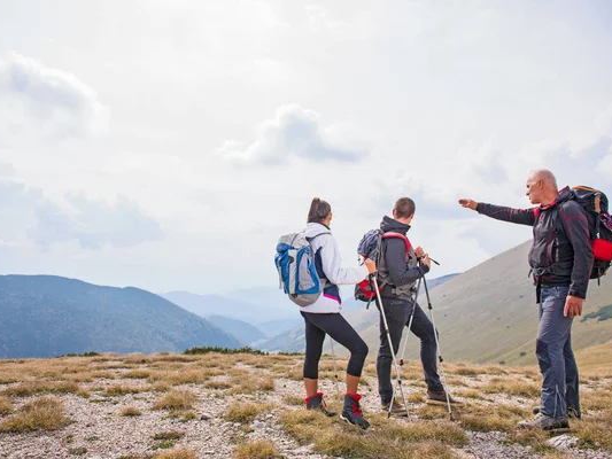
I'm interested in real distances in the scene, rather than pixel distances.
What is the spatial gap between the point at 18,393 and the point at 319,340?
7443 millimetres

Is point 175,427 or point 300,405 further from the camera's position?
point 300,405

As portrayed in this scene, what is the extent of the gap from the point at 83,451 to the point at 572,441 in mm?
7387

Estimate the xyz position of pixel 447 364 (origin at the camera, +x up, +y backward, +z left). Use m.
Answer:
(-4.98, -15.88, -5.19)

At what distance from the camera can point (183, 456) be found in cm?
597

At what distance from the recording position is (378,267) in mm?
7999

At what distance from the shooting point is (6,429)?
7.26 meters

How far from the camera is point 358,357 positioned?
7382 millimetres

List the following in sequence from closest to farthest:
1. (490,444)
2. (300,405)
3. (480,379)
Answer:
1. (490,444)
2. (300,405)
3. (480,379)

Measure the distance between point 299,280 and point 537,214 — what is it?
4450 mm

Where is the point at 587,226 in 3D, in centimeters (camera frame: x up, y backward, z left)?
(4, -670, -432)

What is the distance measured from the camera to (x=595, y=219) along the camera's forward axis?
270 inches

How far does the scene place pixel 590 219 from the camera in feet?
22.5

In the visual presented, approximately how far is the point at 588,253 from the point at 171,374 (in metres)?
10.5

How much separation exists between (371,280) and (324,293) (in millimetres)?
1138

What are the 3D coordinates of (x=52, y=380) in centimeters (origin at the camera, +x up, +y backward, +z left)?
(-415, -1149, 696)

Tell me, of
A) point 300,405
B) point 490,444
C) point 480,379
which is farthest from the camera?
point 480,379

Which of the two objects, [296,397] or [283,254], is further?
[296,397]

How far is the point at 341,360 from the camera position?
55.7ft

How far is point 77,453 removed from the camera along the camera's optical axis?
6472 mm

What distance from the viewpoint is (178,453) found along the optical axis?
6.00 m

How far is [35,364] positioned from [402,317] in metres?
14.3

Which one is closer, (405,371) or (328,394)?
(328,394)
